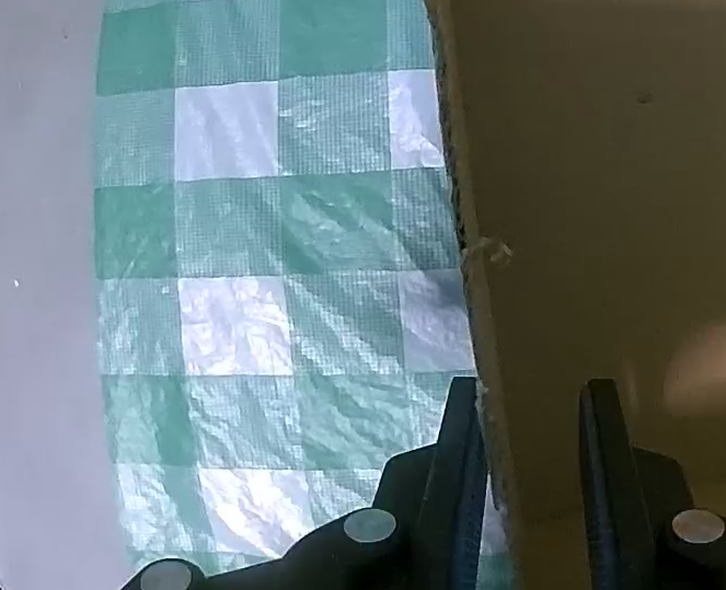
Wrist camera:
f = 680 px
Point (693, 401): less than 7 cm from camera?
No.
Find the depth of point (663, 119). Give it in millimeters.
Roughly 180 mm from the viewpoint.
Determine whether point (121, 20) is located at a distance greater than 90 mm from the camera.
Yes.
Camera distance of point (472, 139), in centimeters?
Close to 18.9 cm.
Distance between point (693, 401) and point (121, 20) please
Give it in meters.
Best guess: 0.223 m.
